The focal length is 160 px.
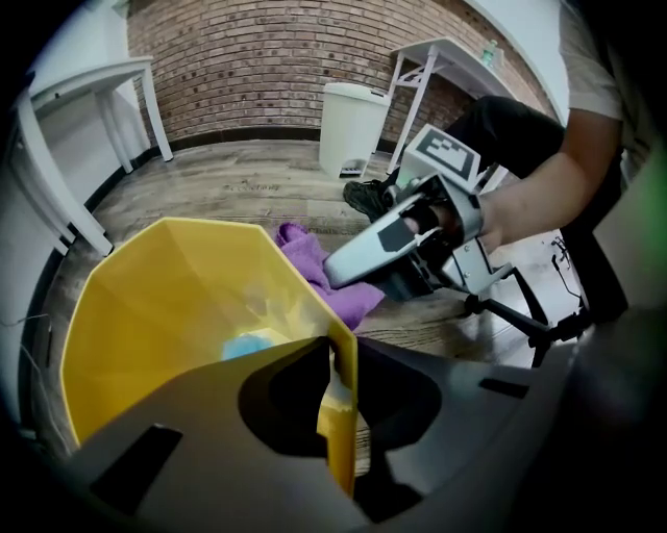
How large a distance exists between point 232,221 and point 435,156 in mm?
561

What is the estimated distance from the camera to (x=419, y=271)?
16.2cm

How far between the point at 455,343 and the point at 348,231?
1.588 ft

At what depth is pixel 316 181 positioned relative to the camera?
0.67 meters

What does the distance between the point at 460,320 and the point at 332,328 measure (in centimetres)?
52.0

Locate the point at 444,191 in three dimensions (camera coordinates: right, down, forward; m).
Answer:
(0.083, -0.053, 0.097)

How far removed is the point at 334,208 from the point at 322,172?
11.68 inches

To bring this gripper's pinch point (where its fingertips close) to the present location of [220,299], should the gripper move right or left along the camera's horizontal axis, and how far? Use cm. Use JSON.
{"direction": "left", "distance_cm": 12.9}

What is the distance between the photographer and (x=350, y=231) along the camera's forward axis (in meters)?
0.52

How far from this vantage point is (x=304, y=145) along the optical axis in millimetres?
925

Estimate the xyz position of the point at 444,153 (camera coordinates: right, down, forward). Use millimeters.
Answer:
(96, -94, 103)

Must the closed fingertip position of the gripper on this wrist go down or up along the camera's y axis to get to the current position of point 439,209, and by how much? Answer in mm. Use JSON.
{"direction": "up", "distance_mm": 97}

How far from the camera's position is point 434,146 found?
0.345 feet

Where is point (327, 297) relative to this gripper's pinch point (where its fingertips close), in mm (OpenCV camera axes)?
(-12, -28, 3)

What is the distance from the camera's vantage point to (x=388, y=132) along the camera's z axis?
0.97 metres

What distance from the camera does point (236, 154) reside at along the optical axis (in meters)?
0.76

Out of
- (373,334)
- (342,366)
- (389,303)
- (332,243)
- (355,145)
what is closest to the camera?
(342,366)

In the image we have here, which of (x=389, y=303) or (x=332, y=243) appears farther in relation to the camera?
(x=332, y=243)

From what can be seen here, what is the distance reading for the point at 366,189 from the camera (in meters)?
0.55

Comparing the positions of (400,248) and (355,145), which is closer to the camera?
(400,248)

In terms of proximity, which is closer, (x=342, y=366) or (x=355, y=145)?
(x=342, y=366)

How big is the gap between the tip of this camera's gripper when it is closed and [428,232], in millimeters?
102

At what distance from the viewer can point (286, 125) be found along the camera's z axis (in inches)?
34.68

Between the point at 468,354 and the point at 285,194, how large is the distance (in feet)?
2.77

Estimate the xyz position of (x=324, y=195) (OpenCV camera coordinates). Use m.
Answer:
(-0.037, -0.275, 0.618)

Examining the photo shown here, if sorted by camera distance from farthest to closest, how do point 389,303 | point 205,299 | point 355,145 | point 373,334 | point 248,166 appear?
point 248,166, point 355,145, point 389,303, point 373,334, point 205,299

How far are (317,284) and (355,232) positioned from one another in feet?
1.43
